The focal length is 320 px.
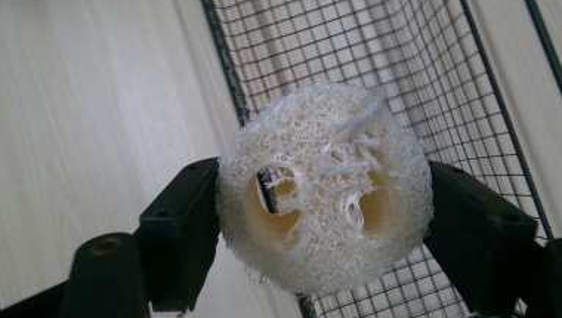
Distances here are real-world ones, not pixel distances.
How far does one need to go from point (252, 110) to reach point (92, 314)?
224 mm

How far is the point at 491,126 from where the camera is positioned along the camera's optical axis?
25.5 centimetres

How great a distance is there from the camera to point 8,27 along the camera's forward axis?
0.899 feet

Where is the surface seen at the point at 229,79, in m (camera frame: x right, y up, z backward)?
(-0.029, 0.046, -0.184)

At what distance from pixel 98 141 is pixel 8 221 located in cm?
9.8

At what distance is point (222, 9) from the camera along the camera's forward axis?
0.27 metres

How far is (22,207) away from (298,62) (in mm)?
255

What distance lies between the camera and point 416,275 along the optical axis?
0.25m

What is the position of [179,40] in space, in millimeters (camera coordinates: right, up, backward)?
(-84, 99, -268)

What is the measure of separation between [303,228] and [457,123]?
0.23 metres

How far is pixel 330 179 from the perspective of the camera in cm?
8.1

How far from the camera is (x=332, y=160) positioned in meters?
0.08

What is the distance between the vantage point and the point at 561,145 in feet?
0.83

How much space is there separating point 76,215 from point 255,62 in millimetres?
192

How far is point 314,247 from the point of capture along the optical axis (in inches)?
3.24

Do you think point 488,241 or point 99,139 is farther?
point 99,139

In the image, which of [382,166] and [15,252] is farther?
[15,252]

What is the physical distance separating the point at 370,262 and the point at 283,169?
1.32 inches

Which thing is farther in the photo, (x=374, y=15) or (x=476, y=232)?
(x=374, y=15)

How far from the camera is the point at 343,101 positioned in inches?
3.20

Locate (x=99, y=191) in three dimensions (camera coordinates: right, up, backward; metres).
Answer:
(-0.148, -0.027, -0.264)
